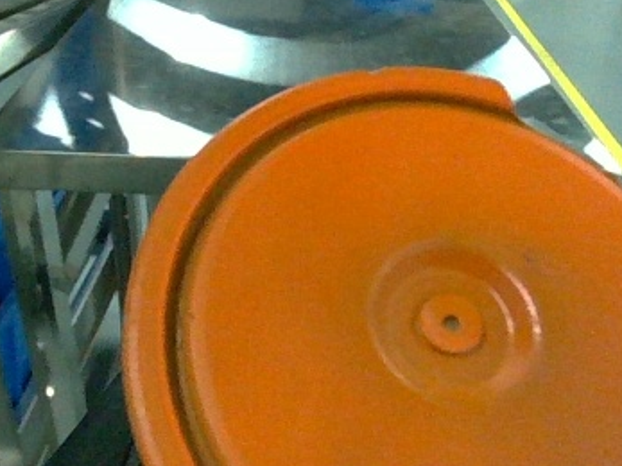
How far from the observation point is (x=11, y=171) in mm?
579

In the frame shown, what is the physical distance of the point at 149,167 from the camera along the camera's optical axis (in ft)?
1.939

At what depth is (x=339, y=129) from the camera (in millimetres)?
67

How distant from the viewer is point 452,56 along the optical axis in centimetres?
84.3

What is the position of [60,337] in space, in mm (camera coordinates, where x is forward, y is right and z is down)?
(708, -250, 105)

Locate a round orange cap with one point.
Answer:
[445,343]

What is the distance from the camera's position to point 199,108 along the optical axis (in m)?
0.686

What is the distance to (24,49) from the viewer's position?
740 millimetres

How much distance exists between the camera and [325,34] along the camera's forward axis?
88.6 centimetres

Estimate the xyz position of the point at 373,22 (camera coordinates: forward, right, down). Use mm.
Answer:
(933, 80, -275)

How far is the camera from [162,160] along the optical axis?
0.590 meters
